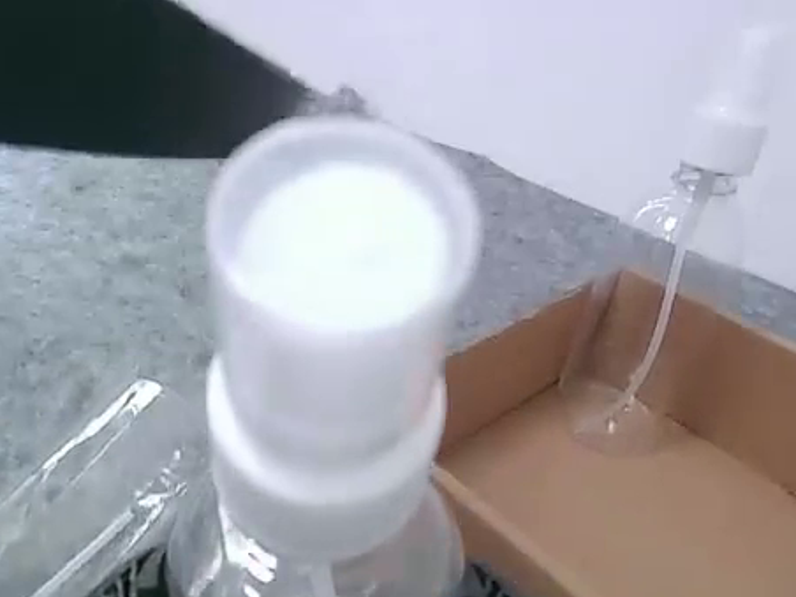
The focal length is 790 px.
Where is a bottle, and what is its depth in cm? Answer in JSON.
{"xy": [626, 368], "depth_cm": 30.3}
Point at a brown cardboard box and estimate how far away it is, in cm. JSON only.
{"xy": [708, 569], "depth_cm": 27.2}
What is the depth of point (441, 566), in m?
0.12
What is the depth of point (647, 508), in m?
0.29
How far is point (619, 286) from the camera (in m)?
0.29
